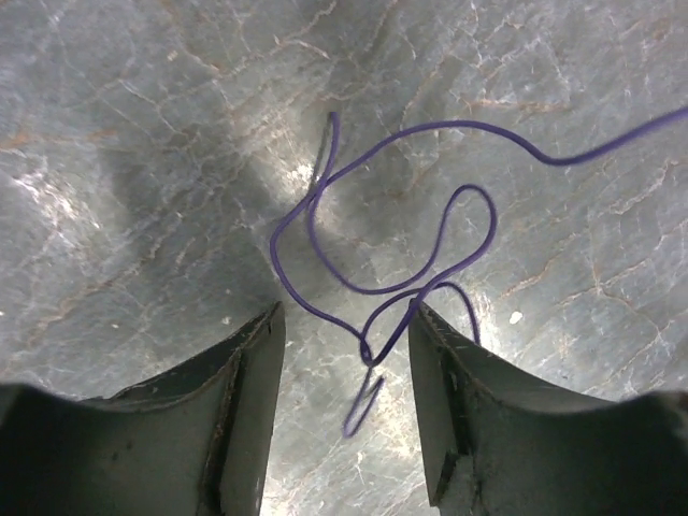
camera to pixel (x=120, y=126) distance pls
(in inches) About 5 in.
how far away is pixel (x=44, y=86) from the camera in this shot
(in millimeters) It's about 106 mm away.
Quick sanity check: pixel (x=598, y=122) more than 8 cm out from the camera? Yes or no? yes
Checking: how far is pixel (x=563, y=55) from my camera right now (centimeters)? 16 cm from the camera.
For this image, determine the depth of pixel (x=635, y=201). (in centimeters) About 21 cm.
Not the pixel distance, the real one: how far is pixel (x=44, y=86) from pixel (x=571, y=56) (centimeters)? Around 18 cm.
